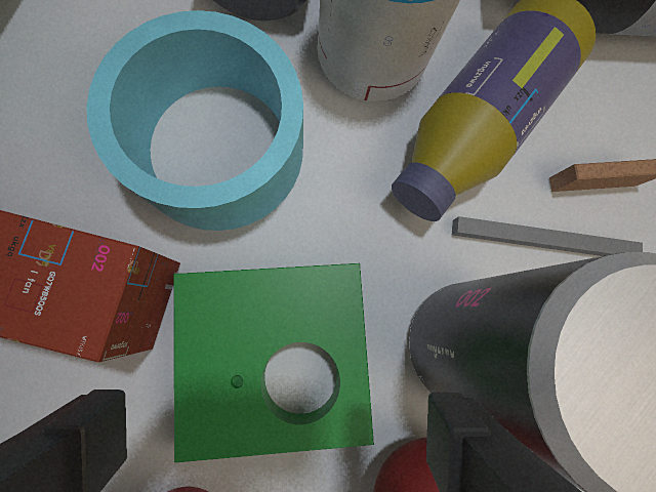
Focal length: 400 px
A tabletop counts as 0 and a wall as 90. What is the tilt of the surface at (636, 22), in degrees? around 86°
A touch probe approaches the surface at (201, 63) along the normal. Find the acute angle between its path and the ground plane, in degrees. around 0°
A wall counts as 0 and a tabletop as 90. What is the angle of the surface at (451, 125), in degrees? around 54°
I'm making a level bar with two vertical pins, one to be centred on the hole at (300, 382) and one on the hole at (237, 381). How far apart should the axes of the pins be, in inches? around 1.2 inches
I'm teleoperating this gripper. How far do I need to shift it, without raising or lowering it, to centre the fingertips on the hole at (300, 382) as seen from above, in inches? around 0.3 inches
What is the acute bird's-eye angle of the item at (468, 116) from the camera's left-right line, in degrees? around 51°
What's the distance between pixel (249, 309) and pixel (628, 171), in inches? around 8.4 inches
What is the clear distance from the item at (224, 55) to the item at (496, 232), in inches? around 3.6 inches
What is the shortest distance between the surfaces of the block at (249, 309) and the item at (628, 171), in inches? around 4.9 inches
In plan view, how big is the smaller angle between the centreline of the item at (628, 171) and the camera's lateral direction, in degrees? around 5°
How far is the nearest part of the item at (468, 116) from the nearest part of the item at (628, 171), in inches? around 1.1 inches
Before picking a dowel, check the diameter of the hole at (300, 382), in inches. around 1.5 inches
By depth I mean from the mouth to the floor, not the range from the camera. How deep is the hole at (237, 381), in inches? around 0.2 inches
